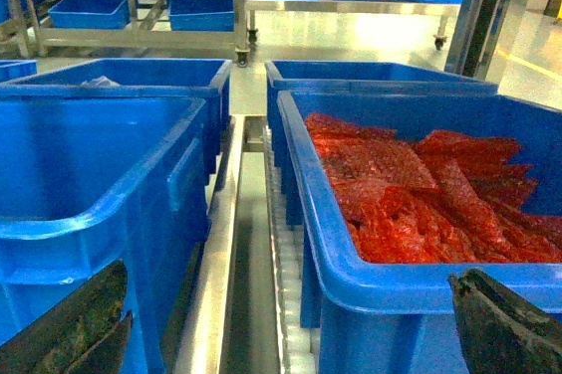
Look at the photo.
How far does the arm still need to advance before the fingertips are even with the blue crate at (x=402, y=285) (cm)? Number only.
4.6
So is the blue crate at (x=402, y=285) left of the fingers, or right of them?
right
